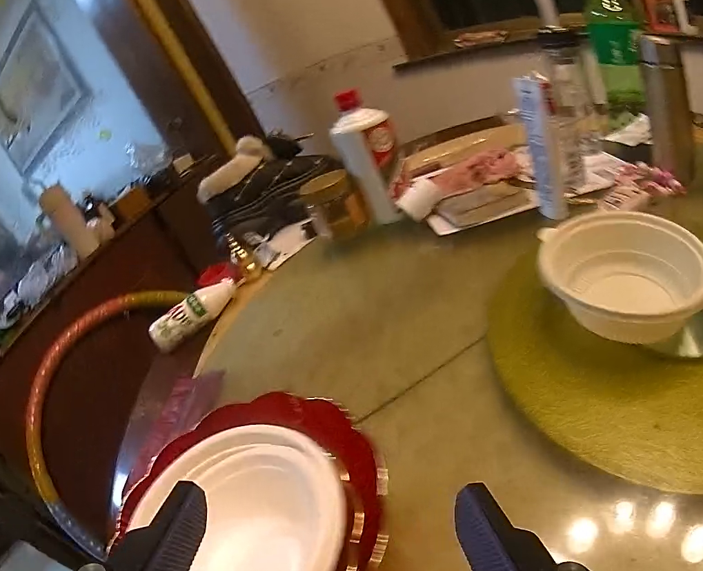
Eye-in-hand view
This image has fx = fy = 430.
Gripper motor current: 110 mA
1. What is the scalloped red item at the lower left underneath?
The scalloped red item is underneath a white bowl.
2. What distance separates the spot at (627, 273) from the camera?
Close to 329 millimeters.
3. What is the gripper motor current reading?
The gripper motor current reads 110 mA.
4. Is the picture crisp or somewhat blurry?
The picture is somewhat blurry, with soft edges on many of the objects.
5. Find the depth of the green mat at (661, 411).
Somewhere near 225 millimeters.
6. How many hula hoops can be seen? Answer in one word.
One
